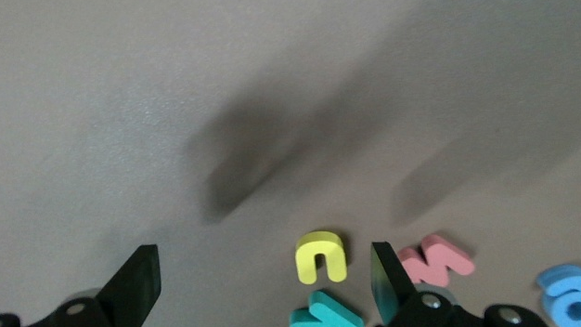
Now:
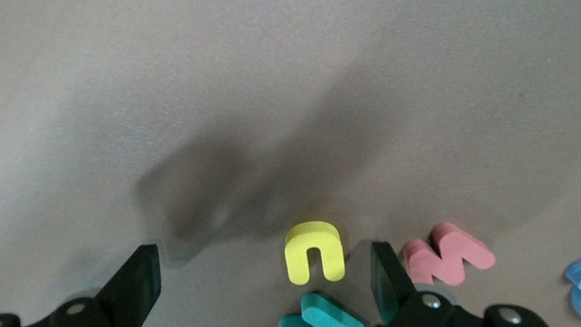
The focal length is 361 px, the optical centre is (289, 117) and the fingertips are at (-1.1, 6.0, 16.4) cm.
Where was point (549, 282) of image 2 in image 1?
[522, 288]
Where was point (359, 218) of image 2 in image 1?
[359, 229]
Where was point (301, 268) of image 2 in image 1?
[309, 271]
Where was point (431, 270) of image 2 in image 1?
[419, 275]
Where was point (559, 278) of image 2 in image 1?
[531, 284]
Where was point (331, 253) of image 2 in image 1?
[335, 258]
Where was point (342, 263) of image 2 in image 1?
[344, 267]
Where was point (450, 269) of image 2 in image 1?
[436, 275]
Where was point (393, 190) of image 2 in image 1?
[389, 207]
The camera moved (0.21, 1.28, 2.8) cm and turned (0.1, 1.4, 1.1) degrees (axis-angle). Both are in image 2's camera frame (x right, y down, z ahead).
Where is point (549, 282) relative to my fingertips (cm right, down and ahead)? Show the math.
Same point in image 1: (522, 288)
Lens distortion: small
Corrected for the turn = (522, 288) rotated by (-0.1, -1.4, -1.1) degrees = (513, 282)
Parallax in x = 513 - 549 = -36 px
Pixels from centre = 513 - 289 = 224 px
Depth = (focal length · move right - pixels from centre · move ahead) / parallax = (361 · 0.21 - 224 · 2.8) / (-36) = (75.81 - 627.2) / (-36) = -551.39 / (-36) = 15.3 cm
Right of the camera ≈ 11.2 cm
Down from the camera ≈ 7.1 cm
From the fingertips = (right, down, depth) - fingertips = (11.2, 7.1, 15.3) - (-1.1, 6.0, 16.4) = (12.3, 1.1, -1.1) cm
Between the fingers? no
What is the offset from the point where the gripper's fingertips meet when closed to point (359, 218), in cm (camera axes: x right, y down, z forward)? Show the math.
Same point in image 1: (359, 229)
Lens distortion: small
Corrected for the turn = (359, 229) rotated by (-0.1, -1.4, -1.1) degrees = (352, 228)
Parallax in y = 228 - 218 = 10 px
Pixels from centre = 228 - 117 = 111 px
Depth = (focal length · move down - pixels from centre · move ahead) / parallax = (361 · 1.28 - 111 · 2.8) / 10 = (462.08 - 310.8) / 10 = 151.28 / 10 = 15.1 cm
Right of the camera = (x - centre x) · depth / focal length = (359 - 289) · 15.1 / 361 = 2.9 cm
Down from the camera = (y - centre y) · depth / focal length = (218 - 117) · 15.1 / 361 = 4.2 cm
From the fingertips = (right, down, depth) - fingertips = (2.9, 4.2, 15.1) - (-1.1, 6.0, 16.4) = (4.0, -1.8, -1.3) cm
Between the fingers? no
